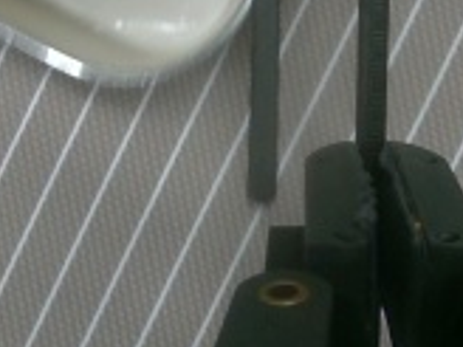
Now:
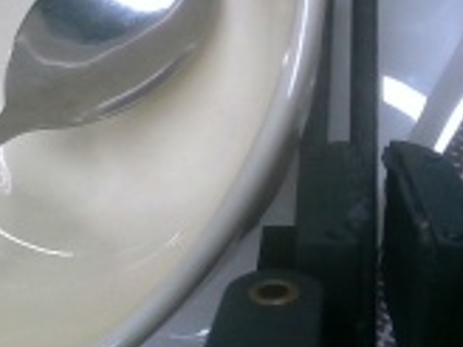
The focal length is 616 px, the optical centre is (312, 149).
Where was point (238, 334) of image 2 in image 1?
on the gripper
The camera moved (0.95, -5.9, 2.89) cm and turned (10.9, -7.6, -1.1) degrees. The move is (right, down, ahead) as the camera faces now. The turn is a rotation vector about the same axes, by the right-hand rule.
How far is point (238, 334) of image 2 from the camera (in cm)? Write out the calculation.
Same point in image 1: it moves with the camera, so can't triangulate
Depth ≈ 6.3 cm
